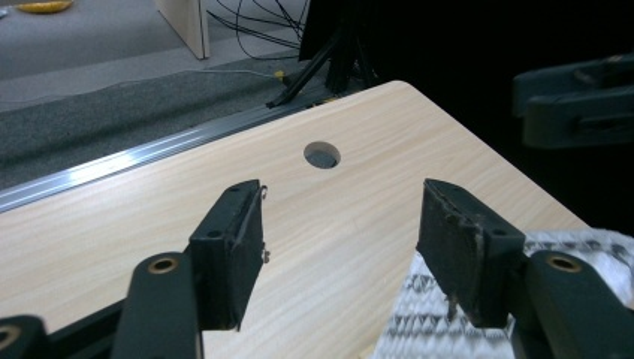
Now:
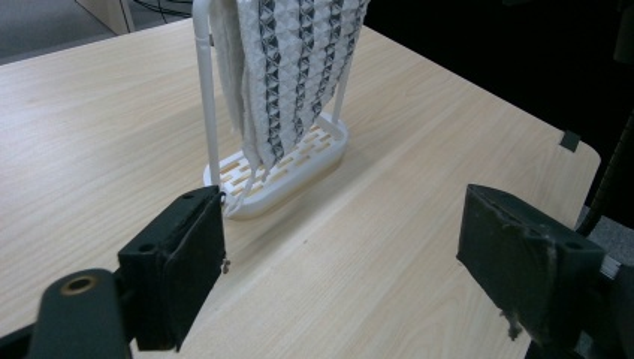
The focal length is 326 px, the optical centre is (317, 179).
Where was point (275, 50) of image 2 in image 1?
out of view
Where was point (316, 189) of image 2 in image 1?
out of view
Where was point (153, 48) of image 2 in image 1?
[248, 164]
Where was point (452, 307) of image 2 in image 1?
out of view
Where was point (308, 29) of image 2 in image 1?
out of view
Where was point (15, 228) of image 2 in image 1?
out of view
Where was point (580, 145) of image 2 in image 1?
out of view
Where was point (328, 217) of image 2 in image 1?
out of view
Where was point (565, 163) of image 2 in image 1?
out of view
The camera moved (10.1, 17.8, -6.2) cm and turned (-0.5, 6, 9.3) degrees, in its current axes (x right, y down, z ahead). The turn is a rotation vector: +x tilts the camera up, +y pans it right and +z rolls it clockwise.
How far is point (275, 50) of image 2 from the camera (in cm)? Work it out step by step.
In image 1: out of view, so can't triangulate
Depth ≈ 19.1 cm
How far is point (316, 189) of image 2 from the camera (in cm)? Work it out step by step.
In image 1: out of view, so can't triangulate
Depth ≈ 32.9 cm
